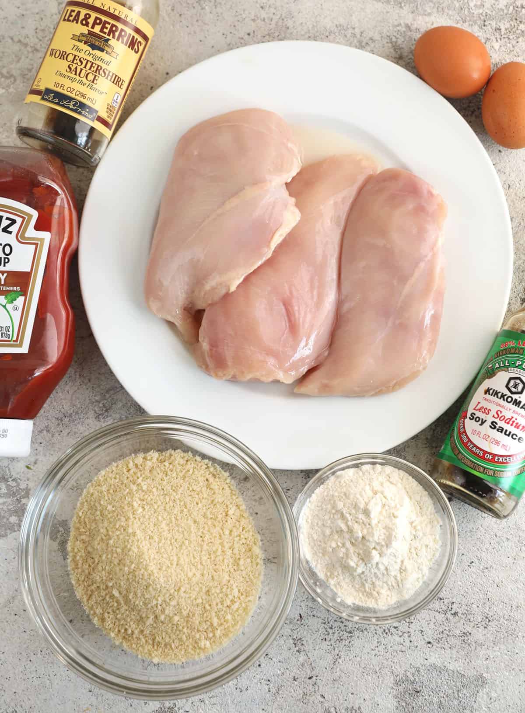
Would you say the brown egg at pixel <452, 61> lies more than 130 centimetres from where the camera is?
no
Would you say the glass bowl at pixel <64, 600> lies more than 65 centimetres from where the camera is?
no
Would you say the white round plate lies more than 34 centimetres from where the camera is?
yes
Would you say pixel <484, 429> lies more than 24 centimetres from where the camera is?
yes
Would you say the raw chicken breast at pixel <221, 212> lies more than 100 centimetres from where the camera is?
no
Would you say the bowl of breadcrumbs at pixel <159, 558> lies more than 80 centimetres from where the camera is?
no
